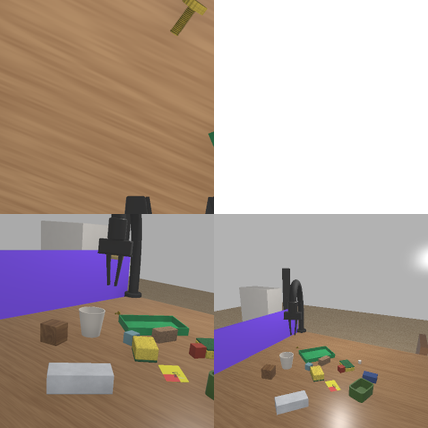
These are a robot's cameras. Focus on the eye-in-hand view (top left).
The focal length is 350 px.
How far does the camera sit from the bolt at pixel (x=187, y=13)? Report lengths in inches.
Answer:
About 8.0 inches from the camera.
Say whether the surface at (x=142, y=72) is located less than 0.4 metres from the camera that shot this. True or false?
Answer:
true
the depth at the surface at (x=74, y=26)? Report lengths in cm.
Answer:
I'd say 21.6 centimetres.
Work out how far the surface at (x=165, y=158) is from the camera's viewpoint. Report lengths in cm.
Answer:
Estimated at 26.1 centimetres.
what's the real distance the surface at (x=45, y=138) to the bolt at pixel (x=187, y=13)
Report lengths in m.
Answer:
approx 0.130 metres
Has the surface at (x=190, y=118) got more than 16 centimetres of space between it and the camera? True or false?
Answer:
true
